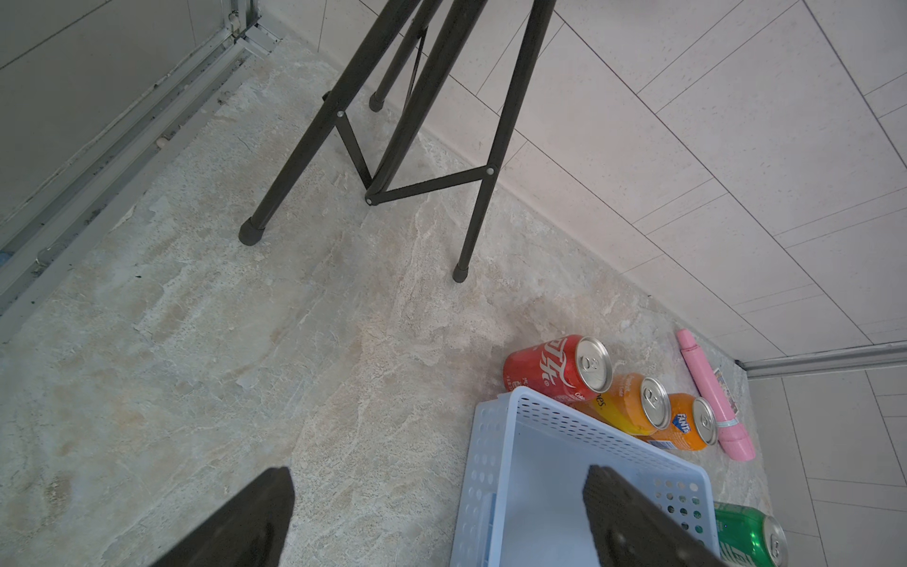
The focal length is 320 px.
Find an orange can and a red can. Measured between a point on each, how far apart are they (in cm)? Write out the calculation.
Orange can: pixel (634, 404), depth ≈ 33.9 cm
Red can: pixel (565, 367), depth ≈ 31.3 cm
Gap in the image plane ≈ 9.5 cm
Depth gap = 33.9 - 31.3 = 2.6 cm
Straight-line distance = √(gap in the image plane² + depth gap²) = √(9.5² + 2.6²) = 9.8 cm
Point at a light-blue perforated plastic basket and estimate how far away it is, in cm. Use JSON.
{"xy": [536, 443], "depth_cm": 39.0}
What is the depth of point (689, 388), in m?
0.601
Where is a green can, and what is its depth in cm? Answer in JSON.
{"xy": [751, 534], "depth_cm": 37.9}
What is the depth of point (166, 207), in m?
0.280
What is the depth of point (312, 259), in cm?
32.8
